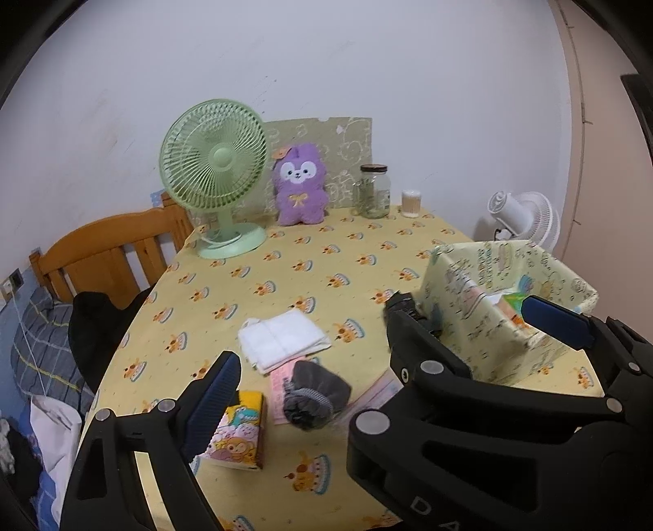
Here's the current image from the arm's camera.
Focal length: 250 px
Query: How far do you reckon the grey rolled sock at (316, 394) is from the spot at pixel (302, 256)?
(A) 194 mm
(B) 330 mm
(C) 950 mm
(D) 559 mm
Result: B
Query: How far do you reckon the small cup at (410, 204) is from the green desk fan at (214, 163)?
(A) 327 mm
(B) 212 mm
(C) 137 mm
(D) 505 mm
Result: D
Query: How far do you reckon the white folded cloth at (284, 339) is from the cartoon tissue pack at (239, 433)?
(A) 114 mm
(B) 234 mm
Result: A
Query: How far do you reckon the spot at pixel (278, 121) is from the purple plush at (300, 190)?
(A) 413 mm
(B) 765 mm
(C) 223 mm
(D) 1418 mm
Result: C
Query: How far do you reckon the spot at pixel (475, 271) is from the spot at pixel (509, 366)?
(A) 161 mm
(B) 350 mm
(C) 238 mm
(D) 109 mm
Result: A
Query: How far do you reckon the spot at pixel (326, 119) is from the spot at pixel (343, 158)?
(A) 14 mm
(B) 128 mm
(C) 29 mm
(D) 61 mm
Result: B
